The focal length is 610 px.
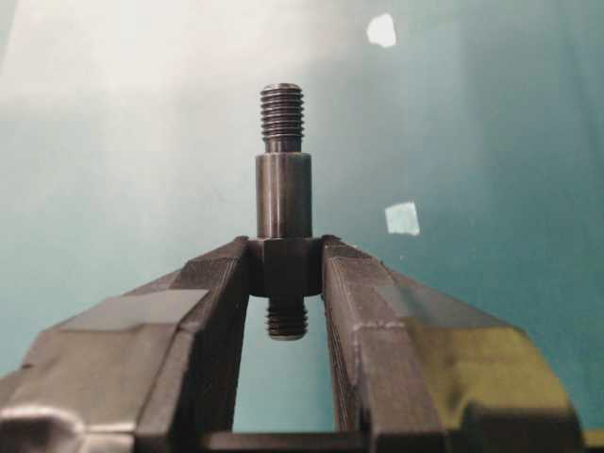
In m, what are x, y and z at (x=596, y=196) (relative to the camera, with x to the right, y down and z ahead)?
(0.109, -0.014, 0.224)

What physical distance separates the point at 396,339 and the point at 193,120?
200 millimetres

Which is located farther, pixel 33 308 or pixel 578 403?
pixel 33 308

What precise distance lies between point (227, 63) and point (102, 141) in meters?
0.064

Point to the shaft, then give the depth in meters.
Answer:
(282, 188), 0.157 meters

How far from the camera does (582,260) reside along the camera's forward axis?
216 mm

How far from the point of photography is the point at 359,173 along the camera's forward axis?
24.0cm

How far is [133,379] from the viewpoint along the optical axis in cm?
7.0

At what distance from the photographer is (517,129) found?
0.779 feet

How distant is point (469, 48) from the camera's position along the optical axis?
0.830 feet

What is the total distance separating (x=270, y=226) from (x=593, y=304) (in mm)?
124

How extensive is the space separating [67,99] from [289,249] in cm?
16.9

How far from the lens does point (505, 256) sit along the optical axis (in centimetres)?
22.1

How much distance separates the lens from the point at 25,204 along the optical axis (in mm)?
256

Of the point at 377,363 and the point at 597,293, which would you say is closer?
the point at 377,363

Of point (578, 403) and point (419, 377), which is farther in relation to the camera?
point (578, 403)

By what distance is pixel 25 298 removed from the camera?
24.0 centimetres

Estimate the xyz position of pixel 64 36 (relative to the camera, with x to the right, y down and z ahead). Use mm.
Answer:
(-109, -93, 286)
